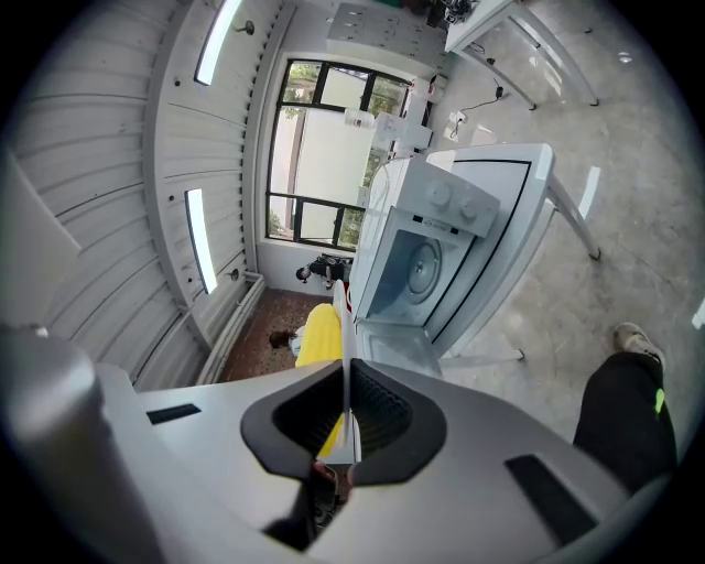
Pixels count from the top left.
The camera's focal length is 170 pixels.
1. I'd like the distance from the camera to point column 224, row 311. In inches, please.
104.2 in
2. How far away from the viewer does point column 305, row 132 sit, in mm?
2307 mm
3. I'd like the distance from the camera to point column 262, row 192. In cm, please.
271.8 cm
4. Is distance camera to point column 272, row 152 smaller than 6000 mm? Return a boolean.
true
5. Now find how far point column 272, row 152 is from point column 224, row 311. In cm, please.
307.8 cm
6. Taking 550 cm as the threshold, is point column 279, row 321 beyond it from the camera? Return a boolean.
false
